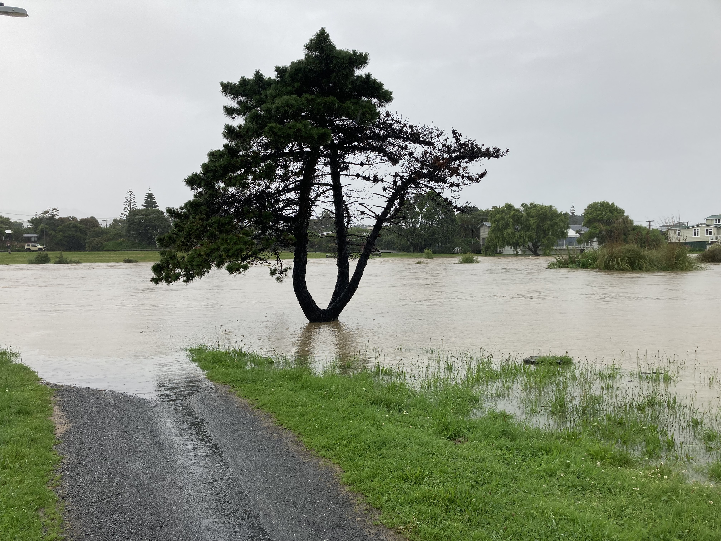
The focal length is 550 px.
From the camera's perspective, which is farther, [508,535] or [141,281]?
[141,281]

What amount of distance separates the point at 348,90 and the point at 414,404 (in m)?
8.63

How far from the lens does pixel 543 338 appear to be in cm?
1347

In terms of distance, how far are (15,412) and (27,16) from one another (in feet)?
27.3

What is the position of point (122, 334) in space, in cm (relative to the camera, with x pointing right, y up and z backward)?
(-631, -168, -1466)

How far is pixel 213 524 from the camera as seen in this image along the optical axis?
4062 millimetres

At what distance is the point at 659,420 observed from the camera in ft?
21.9

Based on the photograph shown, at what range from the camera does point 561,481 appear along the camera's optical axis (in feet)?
15.0

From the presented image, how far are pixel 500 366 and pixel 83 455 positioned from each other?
6836mm

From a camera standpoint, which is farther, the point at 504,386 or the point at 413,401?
the point at 504,386

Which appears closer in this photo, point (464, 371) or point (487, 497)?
point (487, 497)

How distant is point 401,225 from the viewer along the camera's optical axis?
15.8 meters

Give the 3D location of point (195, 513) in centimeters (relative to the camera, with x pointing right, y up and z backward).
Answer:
(-126, -185, -422)

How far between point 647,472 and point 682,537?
106cm

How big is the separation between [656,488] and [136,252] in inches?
3054

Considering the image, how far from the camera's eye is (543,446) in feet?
17.7

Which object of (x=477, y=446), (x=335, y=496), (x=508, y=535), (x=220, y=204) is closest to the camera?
(x=508, y=535)

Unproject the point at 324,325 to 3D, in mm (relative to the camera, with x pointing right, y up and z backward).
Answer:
(-1033, -1579, -15805)

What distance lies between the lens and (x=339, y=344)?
42.5 ft

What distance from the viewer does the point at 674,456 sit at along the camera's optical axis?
17.9 ft

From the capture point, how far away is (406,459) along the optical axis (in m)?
5.04

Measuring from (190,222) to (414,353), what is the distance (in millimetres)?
5595

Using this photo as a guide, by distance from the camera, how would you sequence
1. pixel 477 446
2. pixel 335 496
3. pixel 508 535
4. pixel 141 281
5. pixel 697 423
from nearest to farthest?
pixel 508 535 < pixel 335 496 < pixel 477 446 < pixel 697 423 < pixel 141 281
